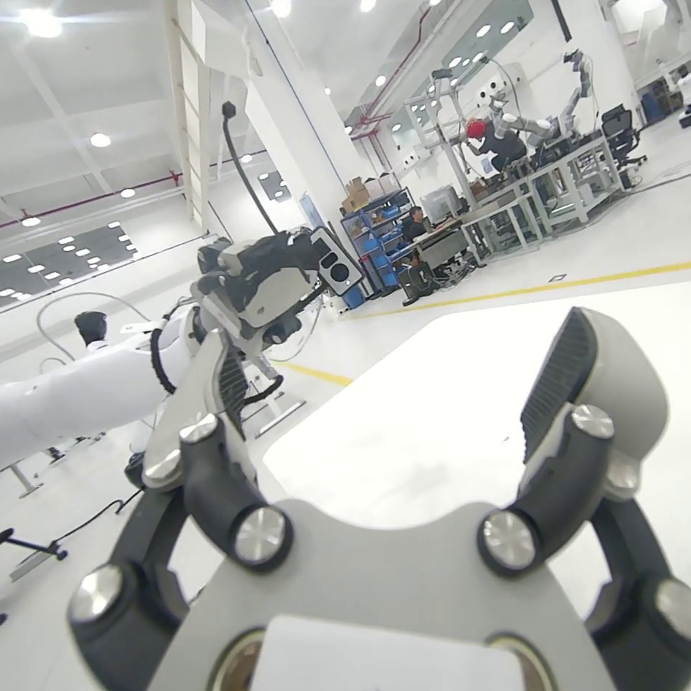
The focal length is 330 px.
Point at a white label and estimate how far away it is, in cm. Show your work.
Pixel: (316, 668)
Opposite edges: (257, 666), (519, 666)
Span in the image = 519 - 257 = 262 px
Physical span ~ 3.6 cm
Distance = focal length * physical span / span in the image = 330 * 3.6 / 262 = 4.5 cm
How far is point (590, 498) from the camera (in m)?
0.061
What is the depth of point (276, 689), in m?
0.043
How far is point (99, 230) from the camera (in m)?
6.446
